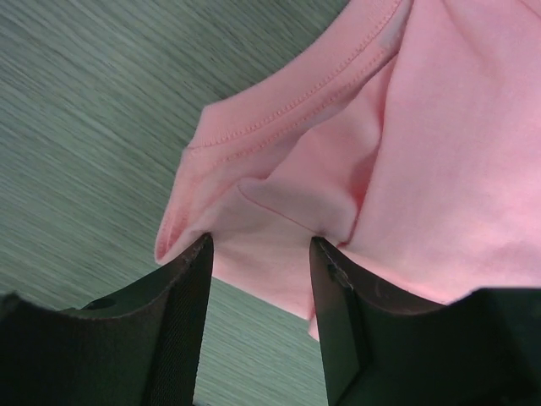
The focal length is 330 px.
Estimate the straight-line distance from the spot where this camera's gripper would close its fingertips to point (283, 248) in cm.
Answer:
1.1

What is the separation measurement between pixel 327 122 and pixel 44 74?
0.11 metres

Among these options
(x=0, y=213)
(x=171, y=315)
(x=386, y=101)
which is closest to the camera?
(x=171, y=315)

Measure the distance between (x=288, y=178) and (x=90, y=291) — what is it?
121mm

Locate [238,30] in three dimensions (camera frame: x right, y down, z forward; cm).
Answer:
(-1.2, -6.5, 12.3)

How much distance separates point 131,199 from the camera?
5.93 inches

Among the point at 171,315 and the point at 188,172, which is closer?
the point at 171,315

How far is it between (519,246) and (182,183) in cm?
15.9

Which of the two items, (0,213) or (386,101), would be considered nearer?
(386,101)

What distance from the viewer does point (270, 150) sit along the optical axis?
0.14m

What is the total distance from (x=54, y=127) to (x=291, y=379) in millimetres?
183

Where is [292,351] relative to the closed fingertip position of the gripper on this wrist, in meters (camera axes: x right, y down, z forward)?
(0.016, 0.066, 0.040)

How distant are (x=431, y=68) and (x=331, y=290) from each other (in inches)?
3.59

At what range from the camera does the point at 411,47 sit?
0.12 meters

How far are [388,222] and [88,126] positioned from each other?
5.28 inches

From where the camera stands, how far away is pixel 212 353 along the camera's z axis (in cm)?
19.0

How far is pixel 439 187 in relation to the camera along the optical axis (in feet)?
0.47

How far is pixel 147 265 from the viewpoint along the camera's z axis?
165mm

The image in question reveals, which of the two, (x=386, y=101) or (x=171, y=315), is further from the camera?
(x=386, y=101)

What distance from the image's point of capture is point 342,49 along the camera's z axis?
125 millimetres

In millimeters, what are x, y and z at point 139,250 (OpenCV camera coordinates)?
(-65, 22, 162)

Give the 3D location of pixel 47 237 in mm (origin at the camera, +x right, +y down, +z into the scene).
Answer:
(-107, 16, 158)

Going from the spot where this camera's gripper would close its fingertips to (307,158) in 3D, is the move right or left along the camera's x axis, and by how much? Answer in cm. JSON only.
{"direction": "right", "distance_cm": 1.8}

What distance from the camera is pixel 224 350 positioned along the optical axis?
18.9 centimetres

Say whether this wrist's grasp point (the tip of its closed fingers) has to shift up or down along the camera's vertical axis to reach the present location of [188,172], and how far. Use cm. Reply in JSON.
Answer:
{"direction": "up", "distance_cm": 3.2}

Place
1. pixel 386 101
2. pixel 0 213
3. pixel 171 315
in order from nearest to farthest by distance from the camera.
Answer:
pixel 171 315, pixel 386 101, pixel 0 213

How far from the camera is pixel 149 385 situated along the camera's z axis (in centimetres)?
6.9
